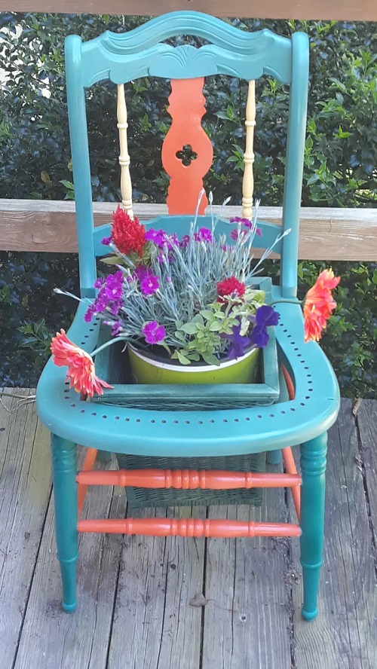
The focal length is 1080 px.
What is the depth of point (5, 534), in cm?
190.0
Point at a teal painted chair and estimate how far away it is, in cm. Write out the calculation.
Position in the image: (295, 355)
Edge pixels: (186, 12), (200, 532)
Apparent size = √((200 - 186)² + (532 - 12)²) = 520 px
Physical size ≈ 80.0 cm
Depth = focal length · physical size / apparent size = 1080 · 80.0 / 520 = 166.2 cm
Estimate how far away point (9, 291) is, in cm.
225.8
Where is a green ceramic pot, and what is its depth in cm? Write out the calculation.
Position in the image: (193, 371)
Edge pixels: (131, 369), (255, 371)
Apparent size = √((255 - 131)² + (371 - 369)²) = 124 px
Physical size ≈ 18.0 cm
Depth = focal length · physical size / apparent size = 1080 · 18.0 / 124 = 156.8 cm
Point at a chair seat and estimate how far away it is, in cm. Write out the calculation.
Position in the image: (197, 422)
Edge pixels: (41, 417), (337, 395)
Apparent size = √((337 - 41)² + (417 - 395)²) = 297 px
Physical size ≈ 42.1 cm
Depth = focal length · physical size / apparent size = 1080 · 42.1 / 297 = 153.1 cm
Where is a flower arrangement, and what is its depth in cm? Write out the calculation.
Position in the image: (185, 295)
Edge pixels: (53, 338), (336, 277)
Apparent size = √((336 - 53)² + (338 - 277)²) = 289 px
Physical size ≈ 41.8 cm
Depth = focal length · physical size / apparent size = 1080 · 41.8 / 289 = 156.2 cm
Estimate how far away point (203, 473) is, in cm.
165.4
